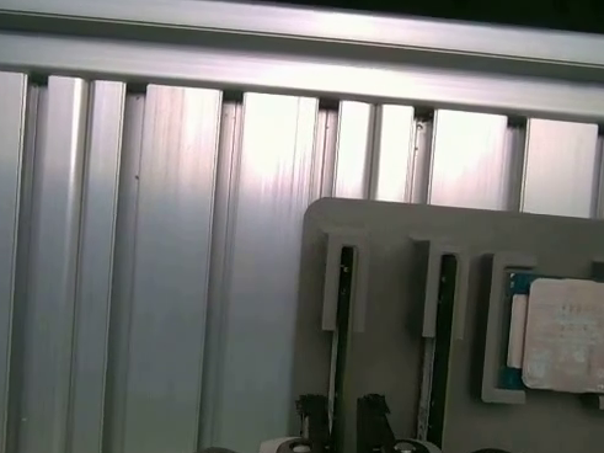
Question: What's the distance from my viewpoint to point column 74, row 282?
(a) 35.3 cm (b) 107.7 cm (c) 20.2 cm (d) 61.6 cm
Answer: (c)

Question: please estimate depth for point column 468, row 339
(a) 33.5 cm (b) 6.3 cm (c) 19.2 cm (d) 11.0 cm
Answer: (c)

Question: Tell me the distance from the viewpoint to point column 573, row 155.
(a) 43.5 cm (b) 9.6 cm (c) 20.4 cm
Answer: (c)

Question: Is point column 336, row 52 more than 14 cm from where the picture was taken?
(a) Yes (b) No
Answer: (a)

